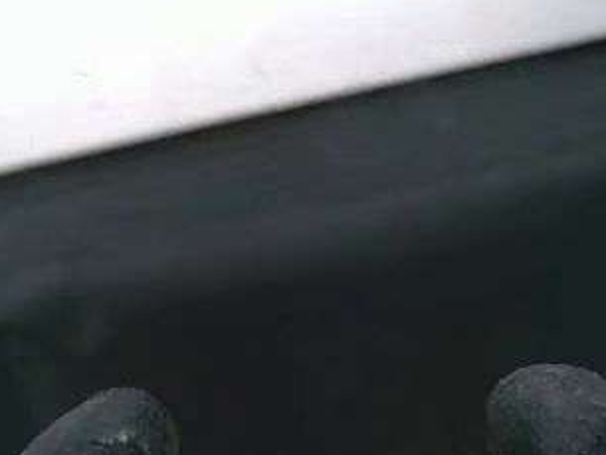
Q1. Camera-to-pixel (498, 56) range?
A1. 25.4 centimeters

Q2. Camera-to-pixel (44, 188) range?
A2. 23.8 centimeters

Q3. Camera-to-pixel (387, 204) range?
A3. 21.7 centimeters

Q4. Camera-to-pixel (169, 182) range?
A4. 23.2 centimeters

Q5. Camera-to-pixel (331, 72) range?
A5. 24.5 centimeters

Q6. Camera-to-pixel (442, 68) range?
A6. 25.3 centimeters

